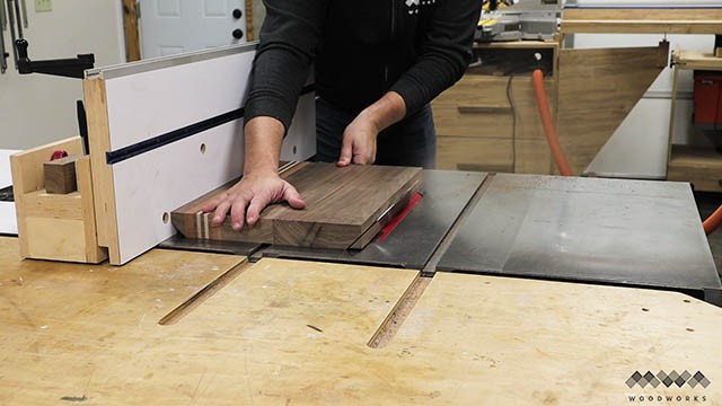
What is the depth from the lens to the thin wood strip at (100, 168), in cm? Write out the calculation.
Edge pixels: (94, 75), (111, 264)
Physical span parallel to the image plane ≈ 27.2 cm
Span in the image = √((111 − 94)² + (264 − 75)²) = 190 px
Focal length ≈ 790 px
Depth = focal length × physical span ÷ span in the image = 790 × 27.2 ÷ 190 = 113.1 cm
